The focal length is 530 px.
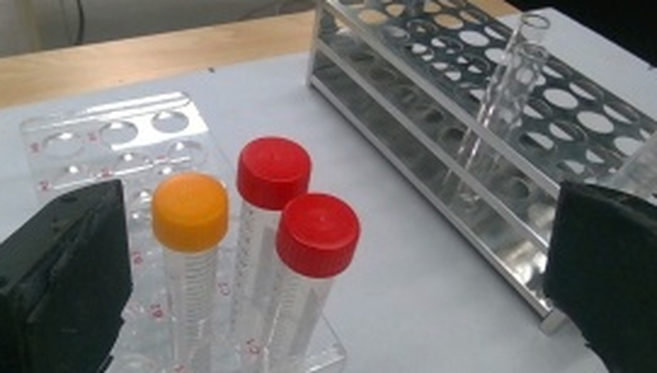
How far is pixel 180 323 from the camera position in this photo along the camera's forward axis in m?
0.167

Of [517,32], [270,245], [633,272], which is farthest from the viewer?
[517,32]

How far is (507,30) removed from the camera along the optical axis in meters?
0.359

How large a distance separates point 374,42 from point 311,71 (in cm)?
8.1

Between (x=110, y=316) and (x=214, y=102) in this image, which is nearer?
(x=110, y=316)

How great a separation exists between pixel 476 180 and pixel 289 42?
0.267m

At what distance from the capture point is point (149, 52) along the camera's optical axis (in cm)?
44.5

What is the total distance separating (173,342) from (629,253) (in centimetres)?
13.0

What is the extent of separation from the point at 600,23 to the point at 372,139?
1031 mm

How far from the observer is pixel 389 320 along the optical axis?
0.266 m

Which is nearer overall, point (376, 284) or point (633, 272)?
point (633, 272)

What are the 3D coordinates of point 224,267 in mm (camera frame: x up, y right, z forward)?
(-29, -38, 186)

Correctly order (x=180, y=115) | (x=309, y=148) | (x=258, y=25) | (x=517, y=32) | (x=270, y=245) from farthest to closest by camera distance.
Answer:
(x=258, y=25) > (x=309, y=148) > (x=517, y=32) > (x=180, y=115) > (x=270, y=245)

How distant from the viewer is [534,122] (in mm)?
283

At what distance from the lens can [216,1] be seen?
79.54 inches

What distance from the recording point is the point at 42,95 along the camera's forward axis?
380 millimetres

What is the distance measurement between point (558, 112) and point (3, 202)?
0.308 m

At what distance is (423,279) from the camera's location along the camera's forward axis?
0.949ft

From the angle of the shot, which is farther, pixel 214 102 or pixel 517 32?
pixel 214 102

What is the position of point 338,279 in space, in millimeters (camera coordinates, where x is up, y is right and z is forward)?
(-50, 5, 279)

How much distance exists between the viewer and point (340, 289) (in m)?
0.275

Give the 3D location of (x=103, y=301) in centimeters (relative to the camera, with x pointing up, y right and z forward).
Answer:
(-1.8, -3.6, 8.0)

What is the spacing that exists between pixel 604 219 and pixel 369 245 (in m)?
0.215
